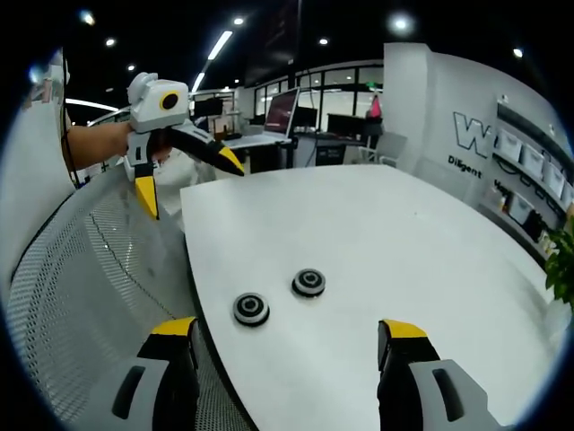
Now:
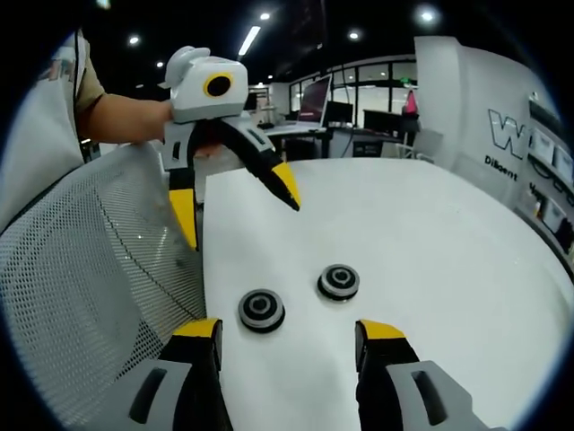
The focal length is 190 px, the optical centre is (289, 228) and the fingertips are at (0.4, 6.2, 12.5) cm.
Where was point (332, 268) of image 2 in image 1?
[303, 272]
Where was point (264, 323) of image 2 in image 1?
[254, 318]
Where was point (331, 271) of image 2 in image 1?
[302, 274]
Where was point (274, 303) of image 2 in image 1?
[261, 303]
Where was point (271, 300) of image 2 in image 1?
[258, 301]
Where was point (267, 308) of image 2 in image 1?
[256, 307]
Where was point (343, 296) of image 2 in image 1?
[313, 294]
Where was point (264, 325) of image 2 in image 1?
[254, 320]
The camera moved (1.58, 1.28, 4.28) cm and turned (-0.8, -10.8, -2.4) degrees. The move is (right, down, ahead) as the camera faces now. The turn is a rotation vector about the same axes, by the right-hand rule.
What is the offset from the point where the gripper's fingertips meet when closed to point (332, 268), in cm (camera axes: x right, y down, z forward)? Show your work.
Same point in image 1: (303, 272)
Lens distortion: small
Corrected for the turn = (303, 272) rotated by (0.8, 10.8, 2.4) degrees = (338, 272)
Shift in x = 338 - 332 = 6 px, too small to triangulate
Depth: about 20.1 cm
Right of the camera: about 4.7 cm
Down from the camera: about 4.4 cm
From the fingertips = (right, down, depth) - fingertips = (4.7, 4.4, 20.1) - (0.4, 6.2, 12.5) = (4.3, -1.8, 7.6) cm
Between the fingers? no
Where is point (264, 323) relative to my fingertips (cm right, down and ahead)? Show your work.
Same point in image 1: (254, 318)
Lens distortion: too large to triangulate
Depth: about 14.8 cm
Right of the camera: about -2.1 cm
Down from the camera: about 8.1 cm
From the fingertips = (right, down, depth) - fingertips = (-2.1, 8.1, 14.8) - (0.4, 6.2, 12.5) = (-2.5, 1.9, 2.3) cm
Between the fingers? no
